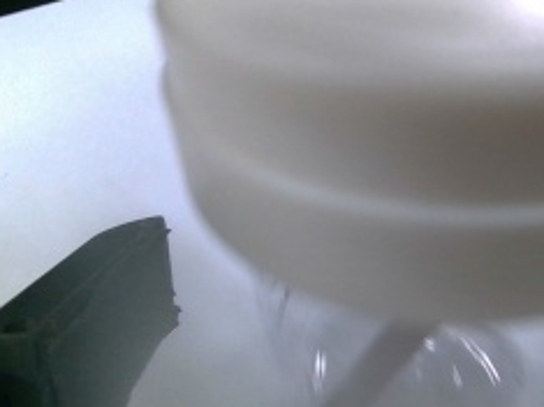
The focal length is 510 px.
Checking the spot at pixel (x=197, y=239) against the spot at pixel (x=153, y=149), the one with less depth is the spot at pixel (x=197, y=239).
The 3D distance between the spot at pixel (x=197, y=239) and the spot at pixel (x=153, y=149) comes to 7.0 cm.
The camera is separated from the spot at pixel (x=142, y=260) by 8.2 cm.
The estimated distance from the spot at pixel (x=142, y=260) to the spot at pixel (x=380, y=350) is 9.0 cm.
